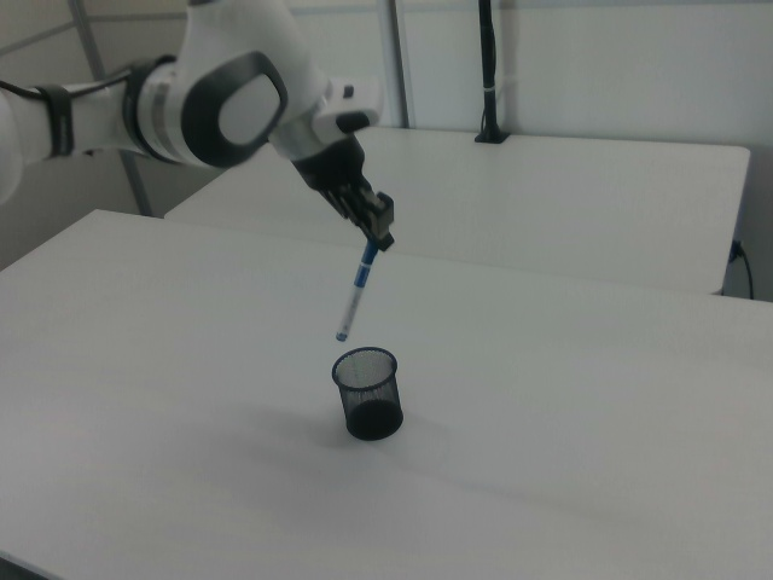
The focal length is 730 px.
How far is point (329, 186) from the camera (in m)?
0.797
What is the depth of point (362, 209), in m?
0.841
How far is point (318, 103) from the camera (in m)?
0.730
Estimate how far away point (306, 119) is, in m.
0.730
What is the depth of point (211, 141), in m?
0.650
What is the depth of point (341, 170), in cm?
78.7
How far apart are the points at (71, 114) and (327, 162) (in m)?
0.251
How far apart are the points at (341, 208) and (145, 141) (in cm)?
24.7
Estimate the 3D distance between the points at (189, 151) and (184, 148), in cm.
0.5
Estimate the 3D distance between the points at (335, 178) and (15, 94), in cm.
31.3
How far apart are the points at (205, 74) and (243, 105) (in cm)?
4.1
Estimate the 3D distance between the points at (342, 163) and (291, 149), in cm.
5.9
